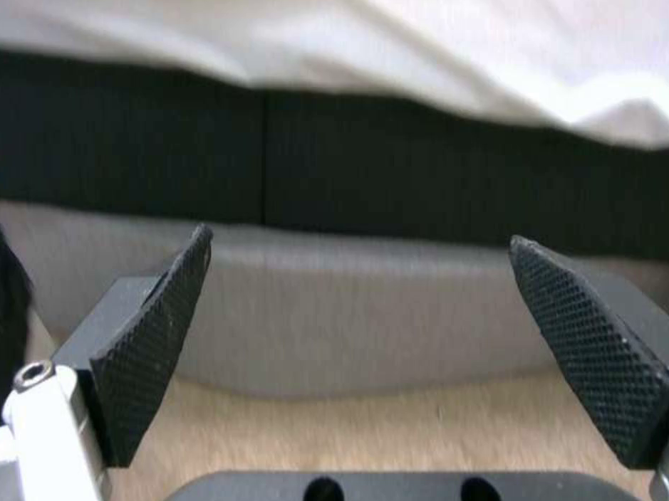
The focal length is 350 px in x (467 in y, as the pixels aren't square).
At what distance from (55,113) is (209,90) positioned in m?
0.148

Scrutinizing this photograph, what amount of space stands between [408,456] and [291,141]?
0.291 meters

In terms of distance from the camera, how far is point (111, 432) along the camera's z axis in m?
0.073

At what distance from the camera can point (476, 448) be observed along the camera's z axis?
410 millimetres

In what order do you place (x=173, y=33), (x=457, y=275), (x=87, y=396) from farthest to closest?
(x=457, y=275), (x=173, y=33), (x=87, y=396)

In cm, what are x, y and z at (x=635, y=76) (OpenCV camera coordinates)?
(31.3, -13.6, 35.6)

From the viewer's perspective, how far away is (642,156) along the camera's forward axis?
401 mm

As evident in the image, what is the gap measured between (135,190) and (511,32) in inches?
15.00

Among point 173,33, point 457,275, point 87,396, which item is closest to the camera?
point 87,396

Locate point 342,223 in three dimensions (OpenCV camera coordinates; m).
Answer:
(0.009, -0.022, 0.386)

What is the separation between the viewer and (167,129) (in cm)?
33.8

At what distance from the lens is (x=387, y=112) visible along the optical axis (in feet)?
1.140

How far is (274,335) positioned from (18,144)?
0.951ft

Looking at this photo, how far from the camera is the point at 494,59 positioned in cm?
31.4

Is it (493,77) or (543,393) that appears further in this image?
(543,393)

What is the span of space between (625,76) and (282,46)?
34.9 centimetres

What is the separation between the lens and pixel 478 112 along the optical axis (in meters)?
0.345

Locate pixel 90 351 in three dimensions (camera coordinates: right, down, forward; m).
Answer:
(-0.052, 0.016, 0.073)

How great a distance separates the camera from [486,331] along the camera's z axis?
476mm

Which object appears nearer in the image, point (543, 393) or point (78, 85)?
point (78, 85)

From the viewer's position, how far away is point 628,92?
358mm

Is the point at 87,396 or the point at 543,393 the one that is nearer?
the point at 87,396

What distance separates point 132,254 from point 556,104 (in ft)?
1.491
